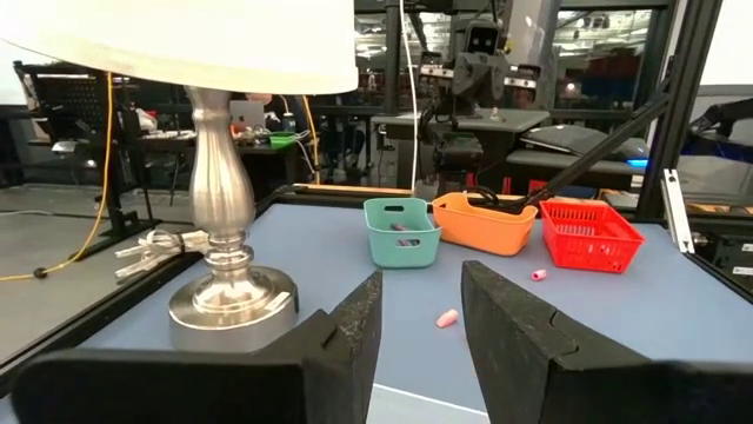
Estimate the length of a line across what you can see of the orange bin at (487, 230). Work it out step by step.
Real size: about 14.2 cm
Edge pixels: (434, 215), (528, 233)
Size in pixels = sqrt((528 - 434)^2 + (233 - 215)^2) = 96 px
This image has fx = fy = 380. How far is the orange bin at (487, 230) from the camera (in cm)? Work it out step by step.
Distance = focal length * real size / size in pixels = 380 * 14.2 / 96 = 56.2 cm
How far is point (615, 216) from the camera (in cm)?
59.0
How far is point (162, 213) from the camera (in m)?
3.131
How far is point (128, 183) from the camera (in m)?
2.753
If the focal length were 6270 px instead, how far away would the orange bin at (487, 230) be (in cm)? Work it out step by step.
Distance = focal length * real size / size in pixels = 6270 * 14.2 / 96 = 927.4 cm
